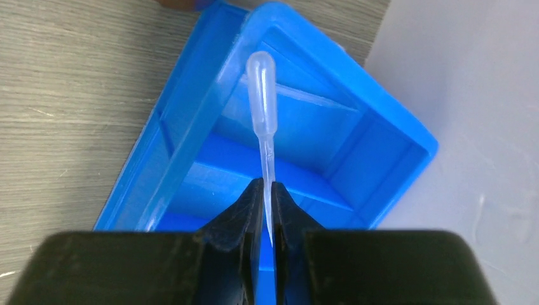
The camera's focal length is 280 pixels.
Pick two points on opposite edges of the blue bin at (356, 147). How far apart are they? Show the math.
Real span ≈ 20.6 cm
Edge pixels: (158, 100), (384, 215)
Apparent span = sqrt((384 - 158)^2 + (215 - 100)^2) = 254 px
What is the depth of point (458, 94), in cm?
22.2
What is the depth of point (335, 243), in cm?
3.3
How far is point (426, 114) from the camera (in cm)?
24.6
